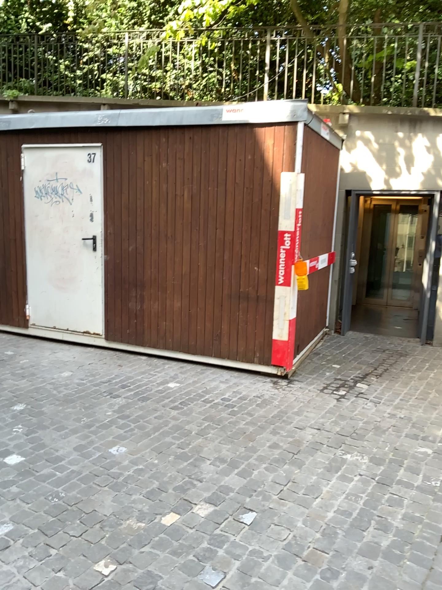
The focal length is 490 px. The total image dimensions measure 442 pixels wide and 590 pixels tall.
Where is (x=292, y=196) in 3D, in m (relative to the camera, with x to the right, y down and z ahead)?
(0.65, -0.89, 4.50)

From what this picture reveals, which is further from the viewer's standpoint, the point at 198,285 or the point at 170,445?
the point at 198,285

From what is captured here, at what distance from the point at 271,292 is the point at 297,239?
55 cm

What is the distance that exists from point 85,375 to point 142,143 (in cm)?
231

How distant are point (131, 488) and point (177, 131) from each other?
3.27 meters

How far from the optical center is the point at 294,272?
437 cm

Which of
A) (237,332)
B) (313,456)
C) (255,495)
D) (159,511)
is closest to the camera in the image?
(159,511)

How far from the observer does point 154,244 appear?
491 centimetres

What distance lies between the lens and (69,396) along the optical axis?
3973 millimetres

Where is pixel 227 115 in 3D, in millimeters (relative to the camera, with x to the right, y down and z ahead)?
(54, -1605, 4434)

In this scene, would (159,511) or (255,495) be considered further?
(255,495)

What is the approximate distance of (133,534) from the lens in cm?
234

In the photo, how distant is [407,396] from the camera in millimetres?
4246

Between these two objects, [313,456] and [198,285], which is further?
[198,285]

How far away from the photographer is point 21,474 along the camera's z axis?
2.81 metres

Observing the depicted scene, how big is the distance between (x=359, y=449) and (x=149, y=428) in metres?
1.44

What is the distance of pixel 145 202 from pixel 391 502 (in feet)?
11.3

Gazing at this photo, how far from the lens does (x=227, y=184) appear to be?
14.9 feet

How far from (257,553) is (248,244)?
282cm

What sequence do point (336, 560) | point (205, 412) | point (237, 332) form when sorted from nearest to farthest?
1. point (336, 560)
2. point (205, 412)
3. point (237, 332)

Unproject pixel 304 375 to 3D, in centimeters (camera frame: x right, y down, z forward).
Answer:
(79, 79, 471)

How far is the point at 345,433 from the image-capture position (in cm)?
350

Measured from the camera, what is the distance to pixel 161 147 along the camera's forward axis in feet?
15.6
